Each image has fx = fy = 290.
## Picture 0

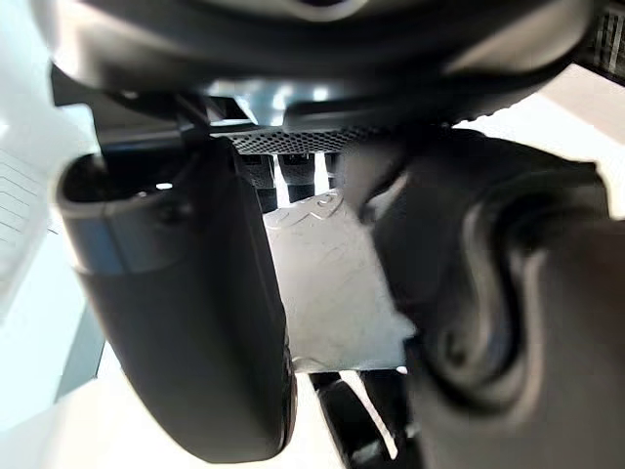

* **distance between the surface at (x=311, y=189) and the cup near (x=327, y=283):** 4.6cm
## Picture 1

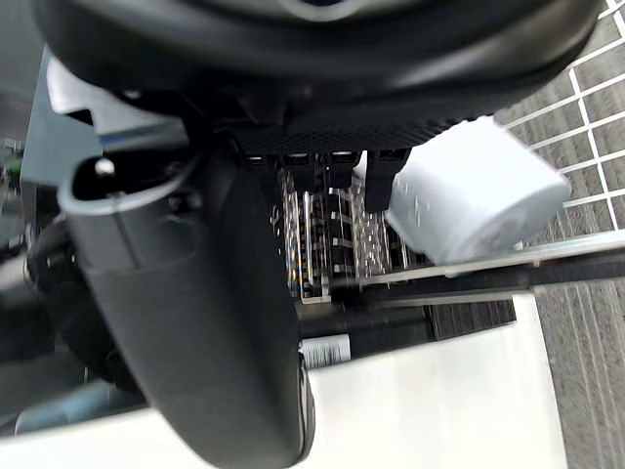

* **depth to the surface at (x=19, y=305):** 11.4cm
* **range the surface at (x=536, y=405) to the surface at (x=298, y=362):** 58.1cm
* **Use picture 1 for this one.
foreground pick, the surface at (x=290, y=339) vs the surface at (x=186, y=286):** the surface at (x=186, y=286)
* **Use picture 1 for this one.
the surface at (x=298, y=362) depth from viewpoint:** 8.0cm
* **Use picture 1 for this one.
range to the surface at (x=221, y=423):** 6.3cm
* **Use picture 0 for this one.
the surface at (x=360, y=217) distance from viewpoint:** 7.1cm
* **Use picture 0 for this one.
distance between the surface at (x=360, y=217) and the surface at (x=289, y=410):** 5.7cm
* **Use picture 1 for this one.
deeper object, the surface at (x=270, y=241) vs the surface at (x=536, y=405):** the surface at (x=536, y=405)
